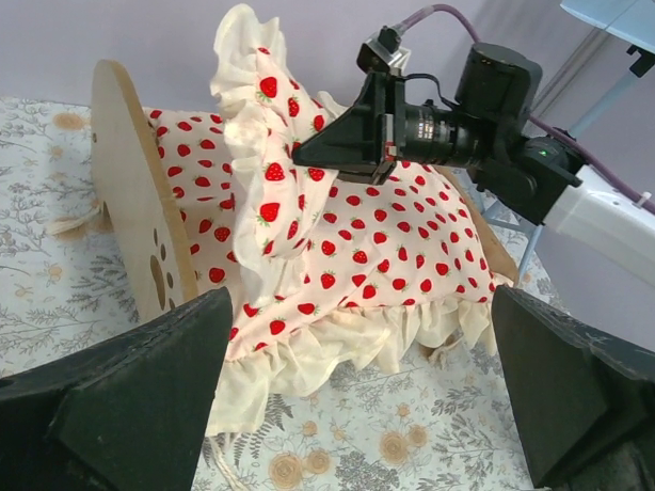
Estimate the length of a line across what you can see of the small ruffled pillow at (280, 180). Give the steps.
True span: about 25.5 cm
Endpoints: (258, 22), (296, 291)
Span in pixels = sqrt((296 - 258)^2 + (291 - 22)^2) = 272 px
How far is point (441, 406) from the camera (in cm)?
66.7
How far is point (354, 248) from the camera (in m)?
0.521
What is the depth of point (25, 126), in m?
0.649
